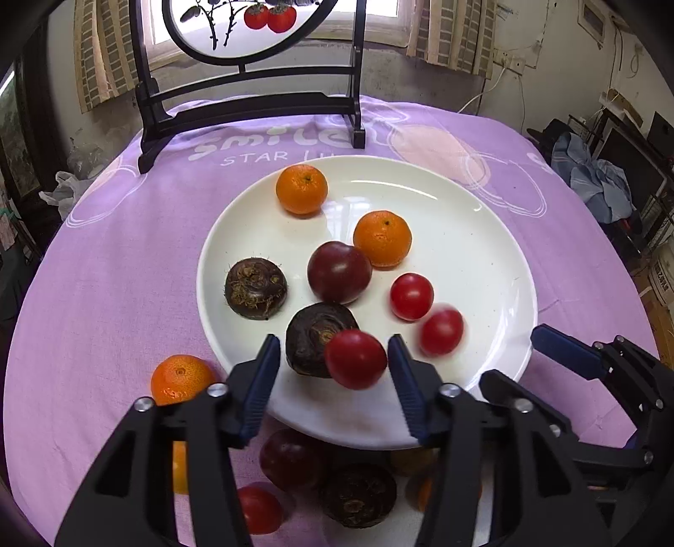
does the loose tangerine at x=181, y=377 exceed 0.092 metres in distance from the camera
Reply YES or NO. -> YES
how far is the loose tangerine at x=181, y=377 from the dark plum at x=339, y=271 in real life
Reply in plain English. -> Around 0.114 metres, point to point.
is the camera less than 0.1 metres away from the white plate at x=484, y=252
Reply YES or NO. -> NO
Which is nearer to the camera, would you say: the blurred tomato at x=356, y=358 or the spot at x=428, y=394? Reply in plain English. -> The spot at x=428, y=394 sits closer.
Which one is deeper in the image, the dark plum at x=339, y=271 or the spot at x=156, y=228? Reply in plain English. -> Looks like the spot at x=156, y=228.
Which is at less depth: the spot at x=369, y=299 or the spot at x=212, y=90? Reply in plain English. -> The spot at x=369, y=299 is in front.
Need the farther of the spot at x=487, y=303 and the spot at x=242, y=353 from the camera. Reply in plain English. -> The spot at x=487, y=303 is the more distant one.
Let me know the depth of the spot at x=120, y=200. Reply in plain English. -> Roughly 0.251 metres.
